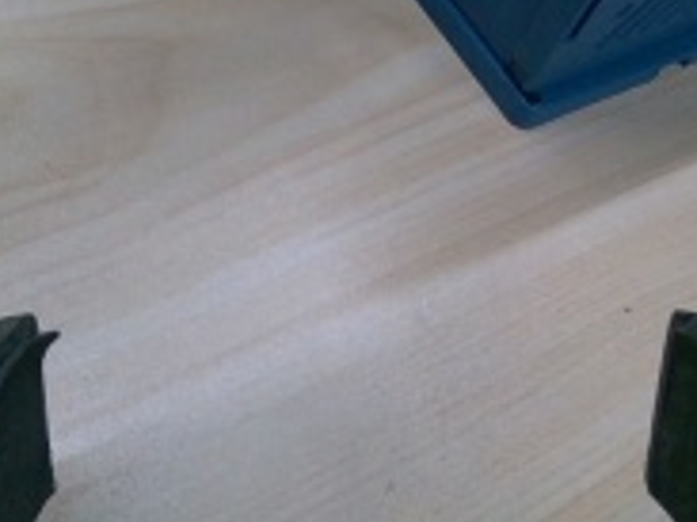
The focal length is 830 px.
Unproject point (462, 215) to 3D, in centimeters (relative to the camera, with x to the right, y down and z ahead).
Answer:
(2.1, -0.8, 16.0)

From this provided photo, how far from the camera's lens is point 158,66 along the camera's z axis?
0.157m

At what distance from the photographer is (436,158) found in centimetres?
16.5

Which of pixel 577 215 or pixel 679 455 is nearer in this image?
pixel 679 455

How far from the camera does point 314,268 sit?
0.476 feet

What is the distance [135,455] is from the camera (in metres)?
0.121

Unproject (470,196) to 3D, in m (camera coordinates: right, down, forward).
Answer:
(0.023, -0.012, 0.162)

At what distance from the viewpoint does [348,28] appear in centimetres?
17.5

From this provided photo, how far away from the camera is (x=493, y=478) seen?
0.135m

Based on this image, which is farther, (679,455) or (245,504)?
(245,504)

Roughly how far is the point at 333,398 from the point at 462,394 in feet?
0.075

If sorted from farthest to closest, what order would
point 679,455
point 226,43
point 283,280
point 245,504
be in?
point 226,43, point 283,280, point 245,504, point 679,455

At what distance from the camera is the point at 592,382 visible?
0.150 metres

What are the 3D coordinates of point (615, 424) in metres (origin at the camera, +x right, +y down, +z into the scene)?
(0.046, 0.029, 0.147)

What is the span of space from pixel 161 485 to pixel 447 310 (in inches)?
2.31

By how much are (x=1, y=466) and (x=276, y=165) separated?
0.087 metres

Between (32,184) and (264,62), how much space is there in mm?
53

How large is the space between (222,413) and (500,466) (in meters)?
0.046

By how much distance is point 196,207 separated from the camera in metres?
0.145

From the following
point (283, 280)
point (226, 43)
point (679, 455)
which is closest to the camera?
point (679, 455)

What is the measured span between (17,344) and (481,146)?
10.9 centimetres

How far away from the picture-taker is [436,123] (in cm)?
16.9

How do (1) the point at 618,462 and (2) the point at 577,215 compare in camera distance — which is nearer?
(1) the point at 618,462
